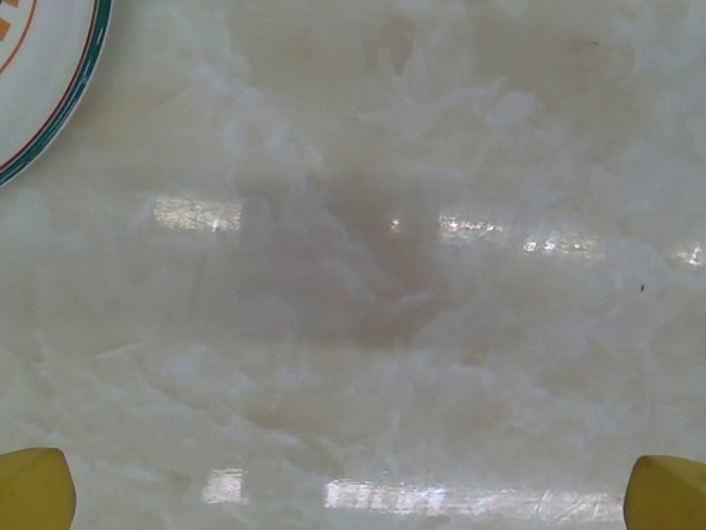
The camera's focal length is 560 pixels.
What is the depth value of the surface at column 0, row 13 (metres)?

about 0.211 metres

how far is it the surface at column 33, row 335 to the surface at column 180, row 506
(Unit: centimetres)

about 10.2 centimetres

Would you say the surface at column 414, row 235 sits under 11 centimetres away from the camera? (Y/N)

N

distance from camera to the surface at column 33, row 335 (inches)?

about 9.4 inches

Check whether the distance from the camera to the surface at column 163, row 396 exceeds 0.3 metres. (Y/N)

N

